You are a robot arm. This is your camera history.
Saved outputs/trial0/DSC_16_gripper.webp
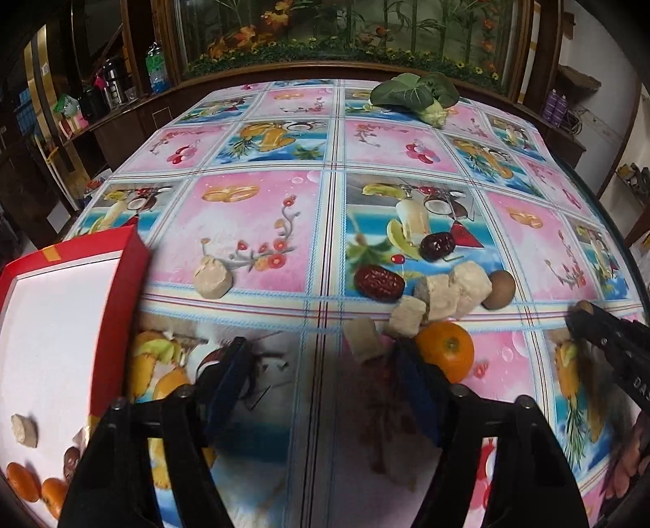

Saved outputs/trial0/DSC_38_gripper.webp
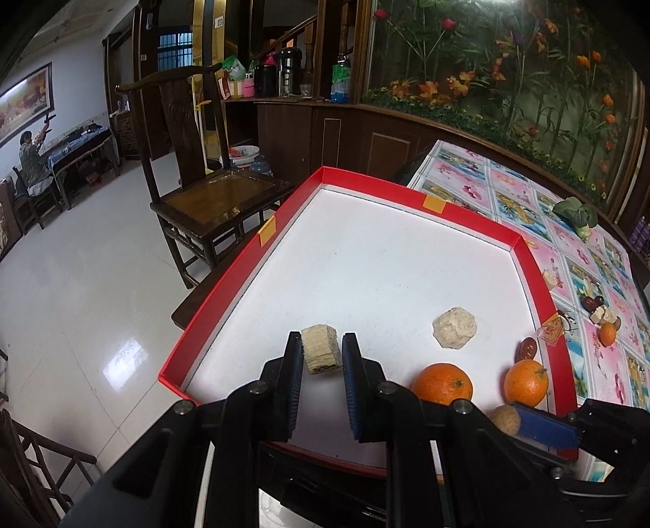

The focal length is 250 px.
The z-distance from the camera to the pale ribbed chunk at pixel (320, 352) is twelve centimetres.
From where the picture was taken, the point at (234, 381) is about twelve centimetres away.
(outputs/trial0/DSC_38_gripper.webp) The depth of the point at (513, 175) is forty-eight centimetres.
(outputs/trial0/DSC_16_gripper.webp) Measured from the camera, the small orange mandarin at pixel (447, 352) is ten centimetres away.
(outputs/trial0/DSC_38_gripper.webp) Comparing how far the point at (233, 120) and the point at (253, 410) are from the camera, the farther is the point at (233, 120).
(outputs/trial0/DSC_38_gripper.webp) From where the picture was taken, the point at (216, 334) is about fourteen centimetres away.
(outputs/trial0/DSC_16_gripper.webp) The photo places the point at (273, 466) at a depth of nine centimetres.
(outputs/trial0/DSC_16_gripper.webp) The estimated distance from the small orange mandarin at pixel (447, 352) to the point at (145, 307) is eighteen centimetres.
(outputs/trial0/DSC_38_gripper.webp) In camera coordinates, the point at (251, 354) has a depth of fourteen centimetres.
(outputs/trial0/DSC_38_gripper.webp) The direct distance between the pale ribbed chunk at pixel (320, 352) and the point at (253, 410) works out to five centimetres.
